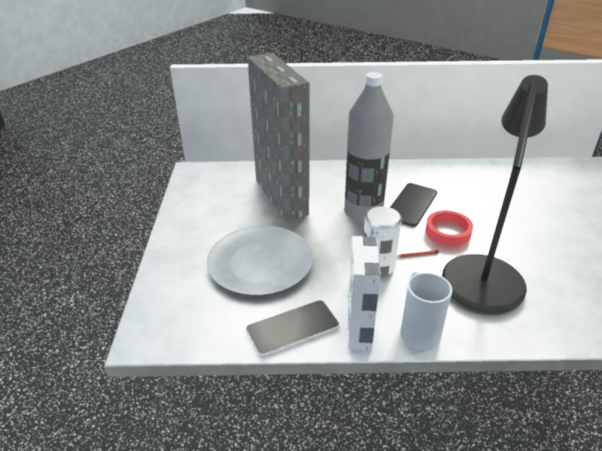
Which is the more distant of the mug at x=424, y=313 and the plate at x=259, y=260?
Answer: plate
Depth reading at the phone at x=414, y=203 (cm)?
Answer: 118.0
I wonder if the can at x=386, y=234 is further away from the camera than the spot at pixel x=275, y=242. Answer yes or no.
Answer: No.
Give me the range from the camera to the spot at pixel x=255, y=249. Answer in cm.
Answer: 106.2
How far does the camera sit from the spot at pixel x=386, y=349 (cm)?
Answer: 86.0
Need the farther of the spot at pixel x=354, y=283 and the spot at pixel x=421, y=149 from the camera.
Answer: spot at pixel x=421, y=149
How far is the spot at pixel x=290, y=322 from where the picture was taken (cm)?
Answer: 89.7
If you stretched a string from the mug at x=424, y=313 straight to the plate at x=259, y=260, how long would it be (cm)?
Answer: 35.8
